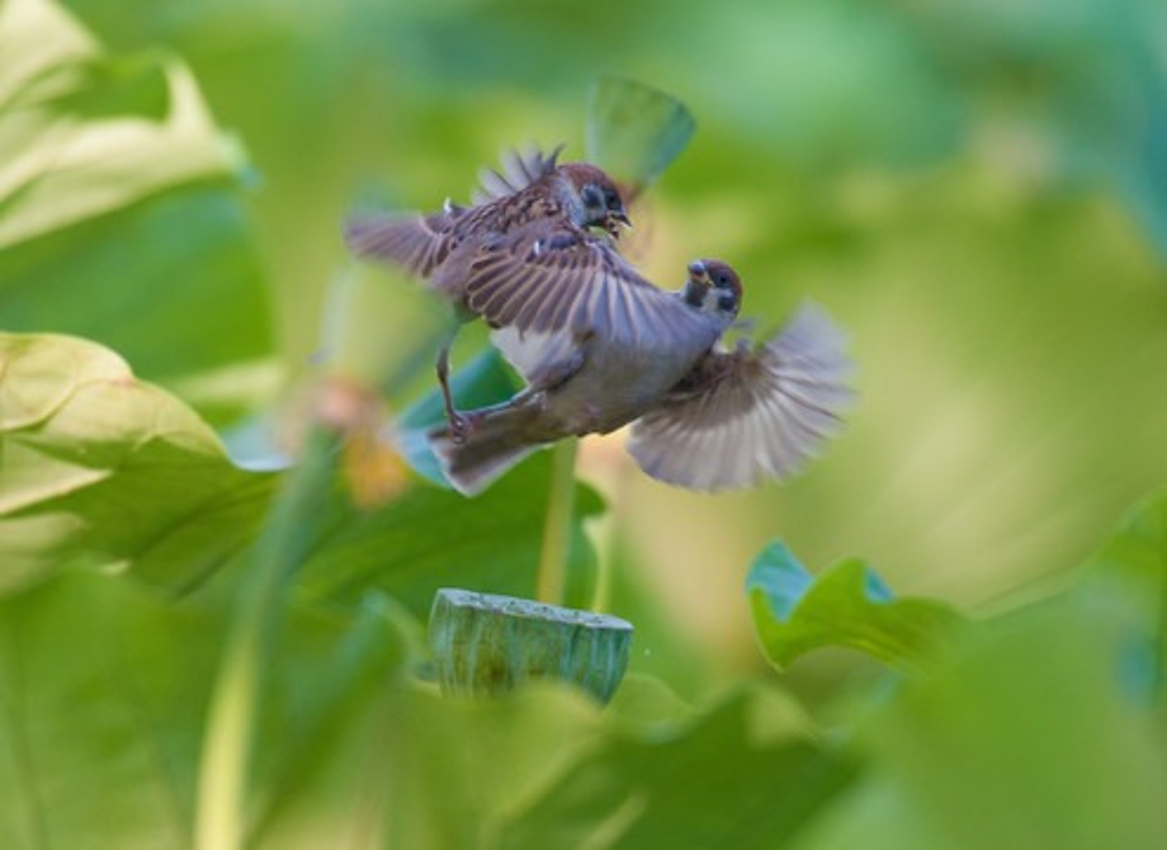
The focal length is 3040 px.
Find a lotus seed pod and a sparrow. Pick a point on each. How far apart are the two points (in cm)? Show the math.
Lotus seed pod: at (523, 645), depth ≈ 119.1 cm
Sparrow: at (641, 369), depth ≈ 127.2 cm
Difference across the image ≈ 12.0 cm
Depth difference = 127.2 − 119.1 = 8.1 cm
Total distance = √(difference across the image² + depth difference²) = √(12.0² + 8.1²) = 14.5 cm
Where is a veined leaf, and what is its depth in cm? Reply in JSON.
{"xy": [837, 610], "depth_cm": 131.9}
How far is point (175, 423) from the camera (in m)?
1.360
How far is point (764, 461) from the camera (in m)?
1.368
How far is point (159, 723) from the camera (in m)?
1.158
